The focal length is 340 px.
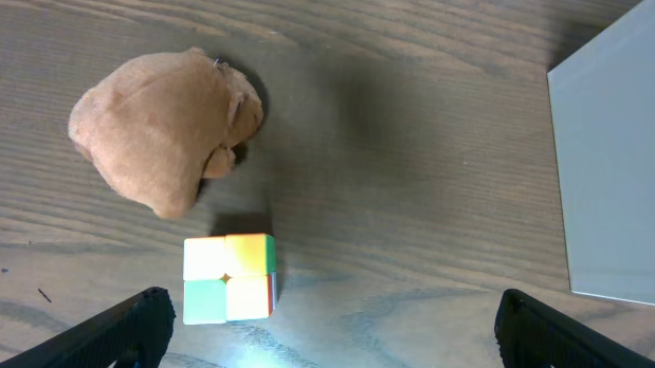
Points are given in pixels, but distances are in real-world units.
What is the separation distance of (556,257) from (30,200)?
402 mm

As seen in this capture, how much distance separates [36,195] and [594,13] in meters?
0.492

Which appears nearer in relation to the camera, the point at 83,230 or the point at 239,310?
the point at 239,310

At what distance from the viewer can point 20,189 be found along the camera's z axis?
0.255m

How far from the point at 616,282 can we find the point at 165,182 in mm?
289

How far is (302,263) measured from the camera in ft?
0.836

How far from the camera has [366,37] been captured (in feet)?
0.964

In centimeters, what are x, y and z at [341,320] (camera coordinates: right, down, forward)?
(1.0, 9.9, 24.8)

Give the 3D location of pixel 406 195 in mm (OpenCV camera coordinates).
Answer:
(62, 9, 269)

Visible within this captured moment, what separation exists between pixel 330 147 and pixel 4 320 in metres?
0.261

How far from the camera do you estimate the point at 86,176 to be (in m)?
0.260

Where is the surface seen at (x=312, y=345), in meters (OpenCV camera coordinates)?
(-0.011, 0.115, 0.244)

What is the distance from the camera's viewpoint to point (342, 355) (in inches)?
9.59

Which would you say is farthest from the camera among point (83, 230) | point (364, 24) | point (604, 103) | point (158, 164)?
point (364, 24)

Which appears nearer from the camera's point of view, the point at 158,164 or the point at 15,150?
the point at 158,164

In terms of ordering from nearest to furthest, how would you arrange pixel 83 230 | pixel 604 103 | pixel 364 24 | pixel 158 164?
pixel 158 164 → pixel 604 103 → pixel 83 230 → pixel 364 24

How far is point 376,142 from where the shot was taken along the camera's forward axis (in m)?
0.276

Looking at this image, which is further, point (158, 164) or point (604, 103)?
point (604, 103)

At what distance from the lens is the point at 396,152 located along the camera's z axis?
0.902 feet

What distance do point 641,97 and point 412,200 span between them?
0.153m

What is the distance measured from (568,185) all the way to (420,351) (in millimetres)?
172

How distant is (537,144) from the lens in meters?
0.282

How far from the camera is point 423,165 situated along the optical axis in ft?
0.899
